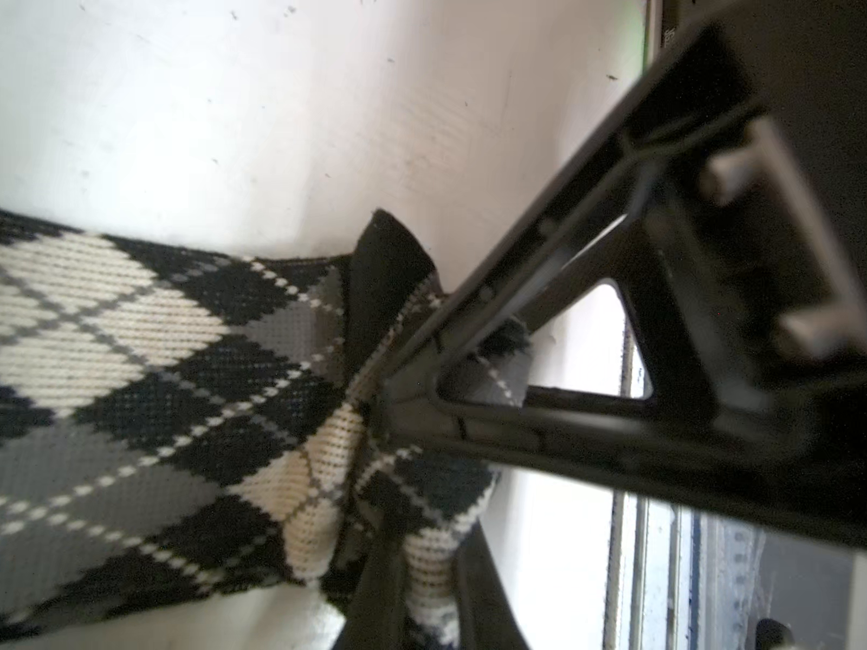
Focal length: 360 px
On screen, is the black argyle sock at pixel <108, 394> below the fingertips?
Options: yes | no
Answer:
no
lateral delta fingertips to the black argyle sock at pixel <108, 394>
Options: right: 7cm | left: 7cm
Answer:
left: 7cm
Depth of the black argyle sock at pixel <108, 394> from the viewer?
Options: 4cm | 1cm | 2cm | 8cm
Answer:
8cm
